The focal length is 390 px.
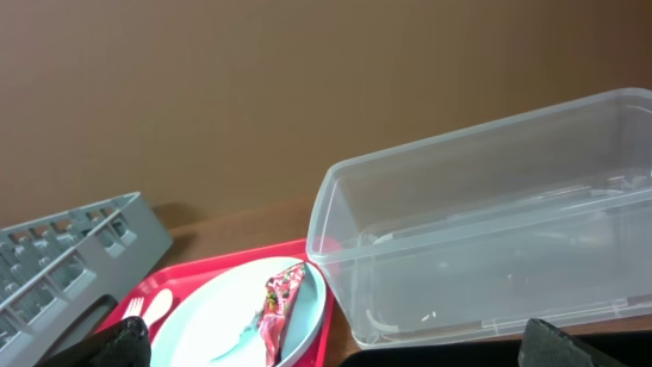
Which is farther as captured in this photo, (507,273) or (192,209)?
(192,209)

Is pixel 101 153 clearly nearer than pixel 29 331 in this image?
No

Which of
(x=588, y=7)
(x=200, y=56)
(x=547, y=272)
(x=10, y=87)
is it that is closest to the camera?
(x=547, y=272)

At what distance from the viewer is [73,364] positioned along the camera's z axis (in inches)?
2.72

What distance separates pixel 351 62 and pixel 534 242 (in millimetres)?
384

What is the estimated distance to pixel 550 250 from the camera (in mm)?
254

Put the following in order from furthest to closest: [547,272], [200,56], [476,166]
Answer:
[200,56] → [476,166] → [547,272]

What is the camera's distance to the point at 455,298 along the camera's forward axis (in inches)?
11.13

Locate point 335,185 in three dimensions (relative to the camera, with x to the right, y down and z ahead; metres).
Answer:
(0.010, 0.002, 0.409)

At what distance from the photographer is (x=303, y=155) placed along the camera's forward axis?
2.059 feet

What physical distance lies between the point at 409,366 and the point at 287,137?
0.427 meters

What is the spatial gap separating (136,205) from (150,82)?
0.632 feet

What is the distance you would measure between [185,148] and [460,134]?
44.9cm

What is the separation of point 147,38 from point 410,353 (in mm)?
562

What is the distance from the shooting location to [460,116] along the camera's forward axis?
0.565 m

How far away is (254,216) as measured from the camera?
0.651m

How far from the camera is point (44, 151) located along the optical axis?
2.261ft

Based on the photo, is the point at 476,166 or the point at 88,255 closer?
the point at 476,166

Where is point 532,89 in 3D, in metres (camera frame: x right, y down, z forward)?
(0.289, -0.131, 0.535)

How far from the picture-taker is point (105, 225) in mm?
547

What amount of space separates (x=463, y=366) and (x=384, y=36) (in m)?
0.432

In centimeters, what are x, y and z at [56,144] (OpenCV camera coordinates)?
(-46.7, -6.7, 67.8)

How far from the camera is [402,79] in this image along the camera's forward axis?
21.85 inches
